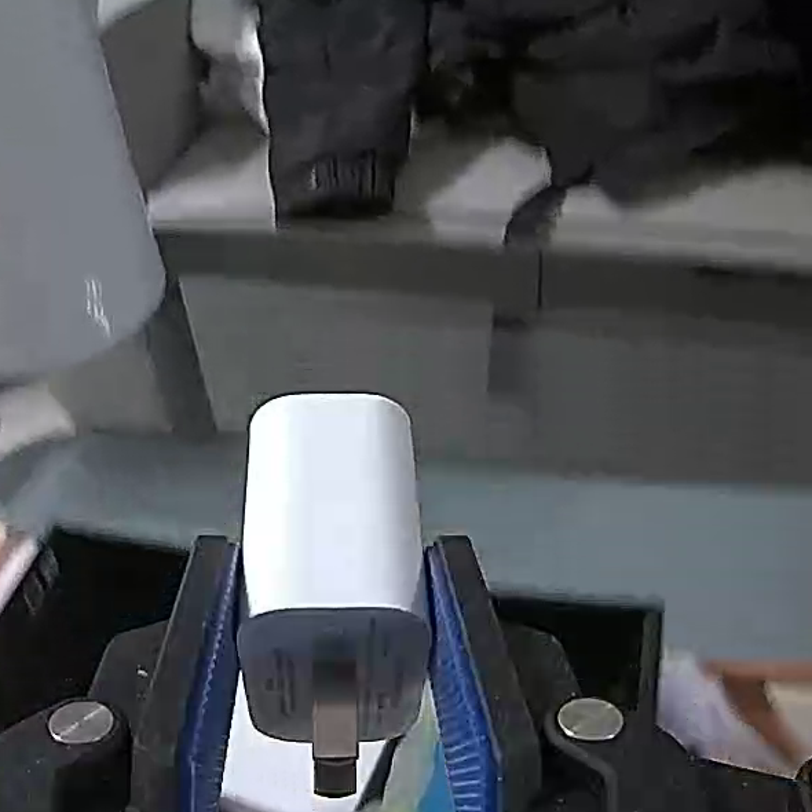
- what is distance of the white charger at x=332, y=640 to the camera
- It's roughly 104 millimeters from the lens.
- Tell me the width of the white charger at x=332, y=640 in the real world.
- About 23 millimeters, judging by the image.
